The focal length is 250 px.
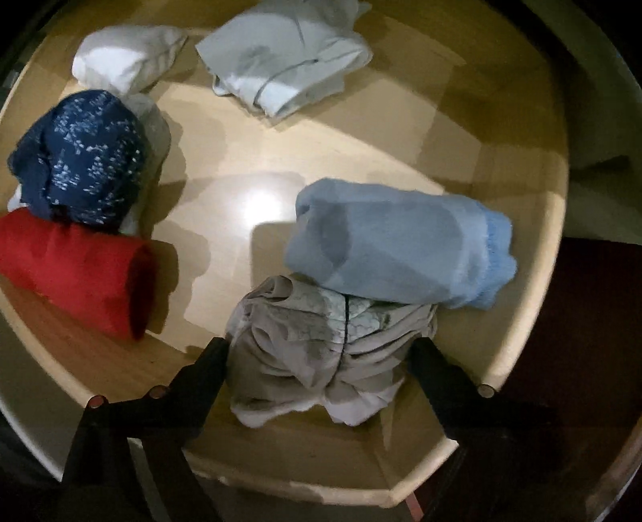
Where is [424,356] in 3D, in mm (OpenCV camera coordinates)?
(44, 36, 94)

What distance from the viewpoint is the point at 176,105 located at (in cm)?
10.9

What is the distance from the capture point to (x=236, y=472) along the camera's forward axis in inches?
2.94

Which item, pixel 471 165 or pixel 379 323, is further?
pixel 471 165

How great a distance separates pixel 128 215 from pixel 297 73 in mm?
112

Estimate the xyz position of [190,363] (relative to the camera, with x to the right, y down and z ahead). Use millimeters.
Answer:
(-78, 55, 128)

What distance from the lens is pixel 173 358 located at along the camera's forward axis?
0.12 m

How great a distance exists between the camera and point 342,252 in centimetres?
8.3

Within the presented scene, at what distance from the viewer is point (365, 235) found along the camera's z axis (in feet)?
0.26

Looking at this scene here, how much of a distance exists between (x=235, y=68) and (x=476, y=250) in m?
0.14

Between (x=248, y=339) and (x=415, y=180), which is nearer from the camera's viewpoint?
(x=248, y=339)

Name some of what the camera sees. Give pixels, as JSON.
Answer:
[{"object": "pale wooden drawer", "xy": [534, 281]}]

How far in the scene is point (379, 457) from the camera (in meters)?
0.11

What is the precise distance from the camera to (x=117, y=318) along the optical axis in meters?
0.09

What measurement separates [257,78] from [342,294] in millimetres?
113

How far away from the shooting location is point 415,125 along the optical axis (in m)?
0.12

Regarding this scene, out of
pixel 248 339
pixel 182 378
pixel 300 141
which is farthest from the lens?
pixel 300 141

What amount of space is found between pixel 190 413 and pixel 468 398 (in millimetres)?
92
